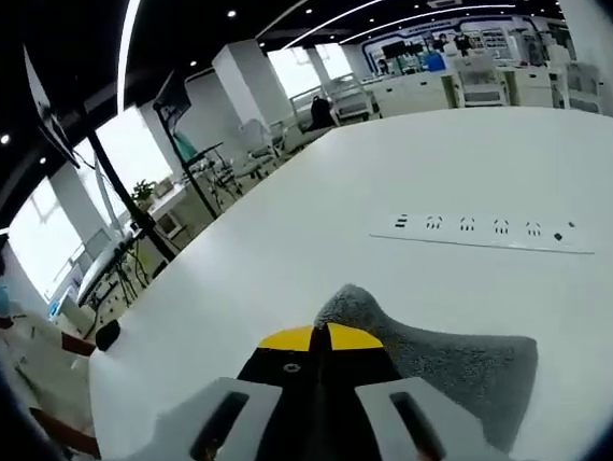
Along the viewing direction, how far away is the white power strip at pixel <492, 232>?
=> About 18.4 centimeters.
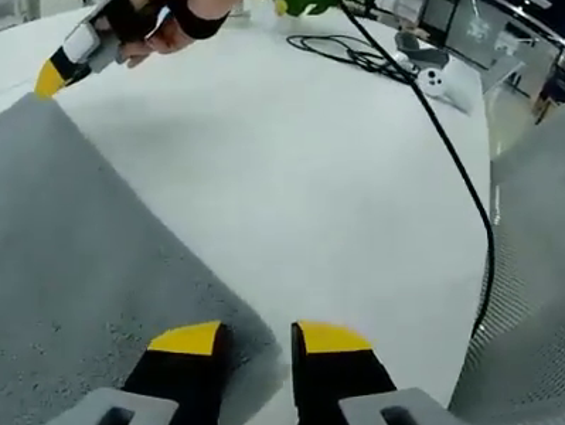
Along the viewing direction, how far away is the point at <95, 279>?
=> About 14.5 centimeters.
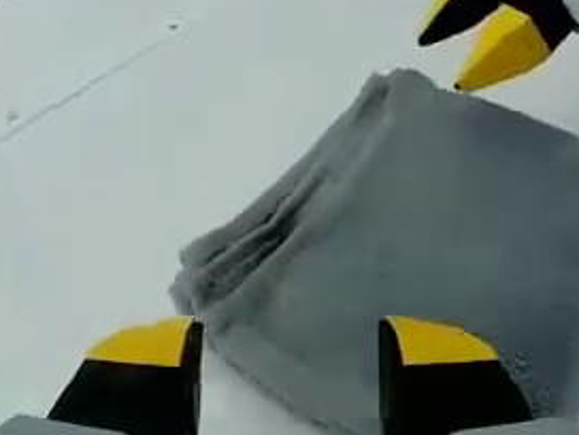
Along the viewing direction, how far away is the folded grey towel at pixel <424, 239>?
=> About 19.2 centimeters.
